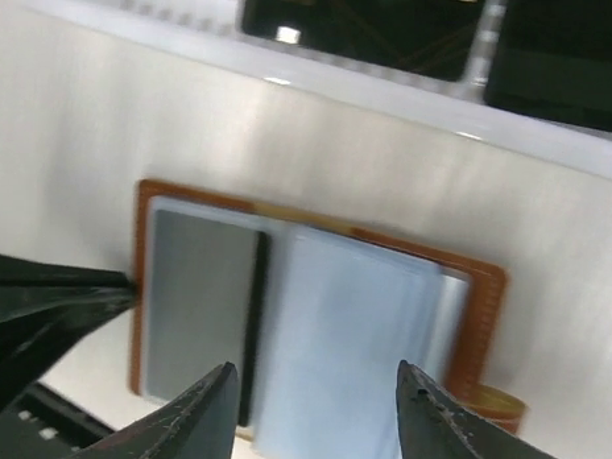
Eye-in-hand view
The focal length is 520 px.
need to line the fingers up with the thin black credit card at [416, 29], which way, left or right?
right
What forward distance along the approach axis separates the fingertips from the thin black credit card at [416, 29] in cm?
9.3
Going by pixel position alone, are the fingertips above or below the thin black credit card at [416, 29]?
below
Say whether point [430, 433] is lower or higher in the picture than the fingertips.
lower
